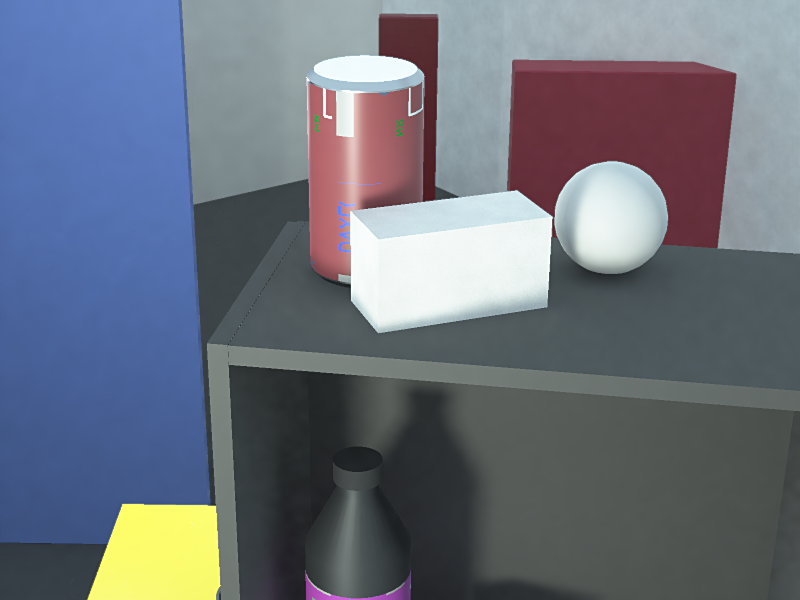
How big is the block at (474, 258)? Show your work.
True size ~ 11.1 cm
Edges: (351, 273), (550, 249)
Size in the image = sqrt((550 - 351)**2 + (273 - 249)**2) = 200 px
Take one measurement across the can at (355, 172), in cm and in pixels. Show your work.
True size ~ 6.4 cm
Edges: (309, 172), (422, 172)
Size in the image = 422 - 309 = 113 px
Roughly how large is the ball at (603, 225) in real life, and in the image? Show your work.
True size ~ 6.4 cm
Edges: (571, 258), (650, 178)
Size in the image = sqrt((650 - 571)**2 + (258 - 178)**2) = 112 px
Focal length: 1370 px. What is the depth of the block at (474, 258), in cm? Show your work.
Distance from the camera = focal length * true size / size in the image = 1370 * 11.1 / 200 = 76.0 cm
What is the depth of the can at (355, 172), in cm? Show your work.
Distance from the camera = focal length * true size / size in the image = 1370 * 6.4 / 113 = 77.6 cm
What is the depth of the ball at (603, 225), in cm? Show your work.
Distance from the camera = focal length * true size / size in the image = 1370 * 6.4 / 112 = 78.3 cm
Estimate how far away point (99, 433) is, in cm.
296.9
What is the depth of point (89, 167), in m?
2.721
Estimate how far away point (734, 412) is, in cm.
89.2
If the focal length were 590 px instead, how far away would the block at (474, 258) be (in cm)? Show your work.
Distance from the camera = focal length * true size / size in the image = 590 * 11.1 / 200 = 32.7 cm
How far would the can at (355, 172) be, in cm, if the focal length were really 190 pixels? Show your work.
Distance from the camera = focal length * true size / size in the image = 190 * 6.4 / 113 = 10.8 cm
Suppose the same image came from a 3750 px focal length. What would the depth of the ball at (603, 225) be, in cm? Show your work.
Distance from the camera = focal length * true size / size in the image = 3750 * 6.4 / 112 = 214.3 cm
